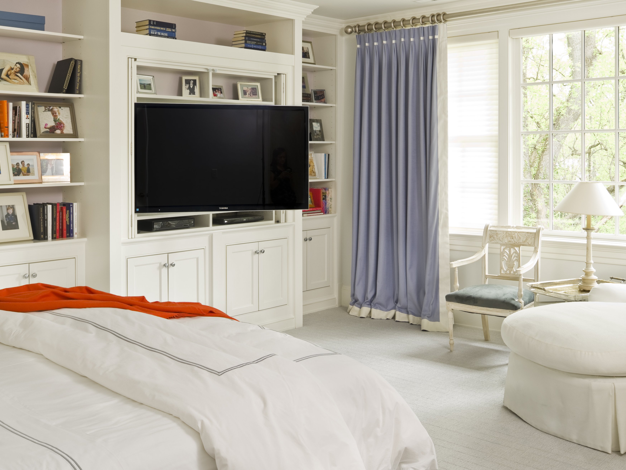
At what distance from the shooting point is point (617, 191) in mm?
4202

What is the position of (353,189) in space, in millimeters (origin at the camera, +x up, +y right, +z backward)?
(395, 353, -5223)

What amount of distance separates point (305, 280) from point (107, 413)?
3.84m

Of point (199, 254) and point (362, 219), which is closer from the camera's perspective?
point (199, 254)

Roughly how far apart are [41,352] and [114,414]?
21.9 inches

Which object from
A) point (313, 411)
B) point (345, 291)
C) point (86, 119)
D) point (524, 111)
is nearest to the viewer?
point (313, 411)

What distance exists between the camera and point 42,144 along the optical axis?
12.5 ft

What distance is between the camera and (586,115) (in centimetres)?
430

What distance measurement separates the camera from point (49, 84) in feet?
12.5

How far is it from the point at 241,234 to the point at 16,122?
165 cm

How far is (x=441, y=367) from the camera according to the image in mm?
3866

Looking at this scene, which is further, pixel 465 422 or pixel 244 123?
pixel 244 123

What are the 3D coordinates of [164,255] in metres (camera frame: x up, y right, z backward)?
(-0.14, -0.99, -4.02)

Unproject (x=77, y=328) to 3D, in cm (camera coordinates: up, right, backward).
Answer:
(-33, -82, -209)

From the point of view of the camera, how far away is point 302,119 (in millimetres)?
4344

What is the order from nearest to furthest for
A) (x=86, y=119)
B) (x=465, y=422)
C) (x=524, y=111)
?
1. (x=465, y=422)
2. (x=86, y=119)
3. (x=524, y=111)

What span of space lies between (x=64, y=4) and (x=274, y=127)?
1.55 meters

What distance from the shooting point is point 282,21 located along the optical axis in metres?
4.70

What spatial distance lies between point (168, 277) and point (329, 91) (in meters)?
2.36

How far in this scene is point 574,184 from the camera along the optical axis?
14.4 ft

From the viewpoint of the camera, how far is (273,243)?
184 inches

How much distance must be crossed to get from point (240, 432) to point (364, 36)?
4259 millimetres

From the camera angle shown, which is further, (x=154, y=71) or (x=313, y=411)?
(x=154, y=71)
